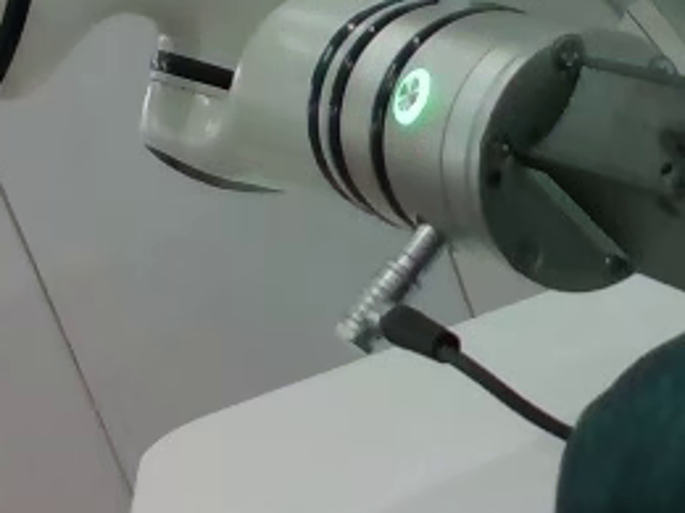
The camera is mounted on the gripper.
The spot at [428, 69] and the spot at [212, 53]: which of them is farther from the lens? spot at [212, 53]
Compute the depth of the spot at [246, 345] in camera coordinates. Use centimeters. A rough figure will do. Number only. 149
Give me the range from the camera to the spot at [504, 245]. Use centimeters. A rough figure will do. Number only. 33
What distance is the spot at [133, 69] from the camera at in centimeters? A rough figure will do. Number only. 142
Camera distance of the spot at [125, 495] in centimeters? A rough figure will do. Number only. 154
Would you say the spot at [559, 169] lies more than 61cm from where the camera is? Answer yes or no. No.
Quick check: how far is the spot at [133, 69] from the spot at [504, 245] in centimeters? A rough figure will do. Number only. 112
